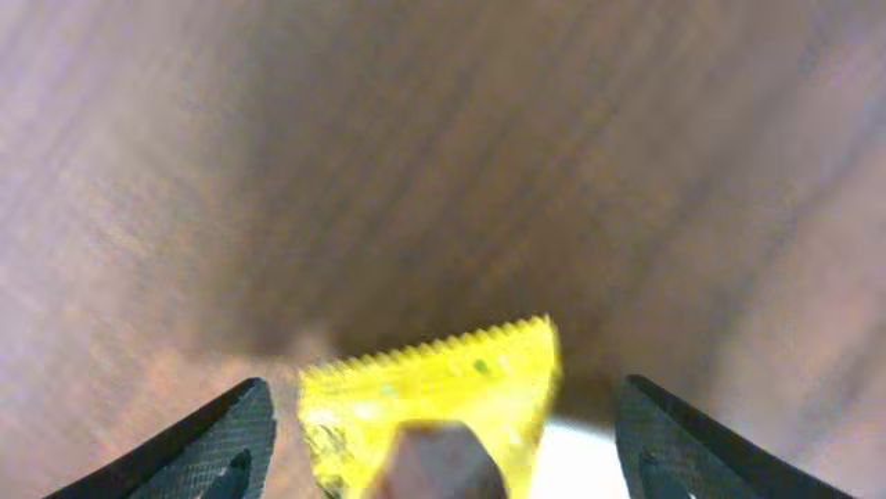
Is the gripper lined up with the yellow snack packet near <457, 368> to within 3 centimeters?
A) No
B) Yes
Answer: B
